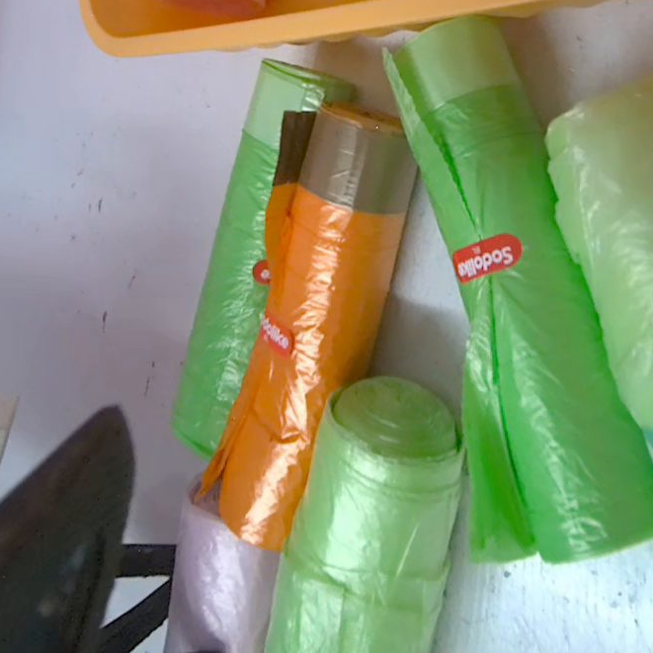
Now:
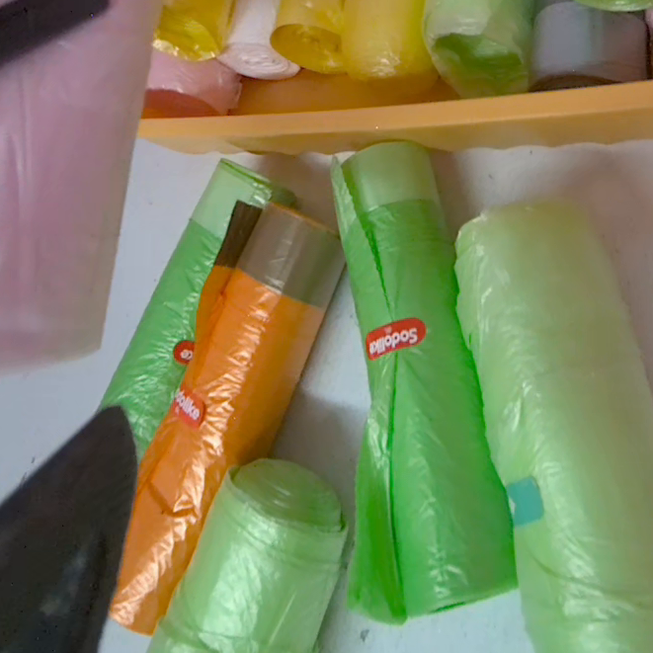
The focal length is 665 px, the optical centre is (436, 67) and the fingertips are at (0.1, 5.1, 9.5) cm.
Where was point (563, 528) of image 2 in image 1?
out of view
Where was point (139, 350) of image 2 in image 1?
[219, 274]
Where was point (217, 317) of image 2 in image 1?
[288, 240]
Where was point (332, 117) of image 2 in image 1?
[374, 7]
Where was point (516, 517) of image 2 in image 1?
out of view
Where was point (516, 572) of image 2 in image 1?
out of view
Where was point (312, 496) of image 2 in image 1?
[421, 423]
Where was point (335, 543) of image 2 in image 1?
[452, 470]
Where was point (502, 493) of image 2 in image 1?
[637, 434]
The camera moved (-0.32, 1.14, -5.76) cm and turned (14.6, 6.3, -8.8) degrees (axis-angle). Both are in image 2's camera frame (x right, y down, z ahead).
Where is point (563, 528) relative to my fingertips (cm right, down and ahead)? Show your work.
Match in image 1: out of view, so can't triangulate
Depth by eye: about 18.2 cm
Right of the camera: about 3.5 cm
Down from the camera: about 11.8 cm
From the fingertips = (right, down, depth) - fingertips = (3.5, 11.8, 18.2) - (0.1, 5.1, 9.5) = (3.4, 6.7, 8.7) cm
Between the fingers? no
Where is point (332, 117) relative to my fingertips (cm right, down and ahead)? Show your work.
Match in image 1: (374, 7)
Lens distortion: small, but non-square pixels can throw off triangulation
Depth by eye: about 25.0 cm
Right of the camera: about -3.9 cm
Down from the camera: about 1.7 cm
From the fingertips = (right, down, depth) - fingertips = (-3.9, 1.7, 25.0) - (0.1, 5.1, 9.5) = (-4.0, -3.4, 15.5) cm
Between the fingers? no
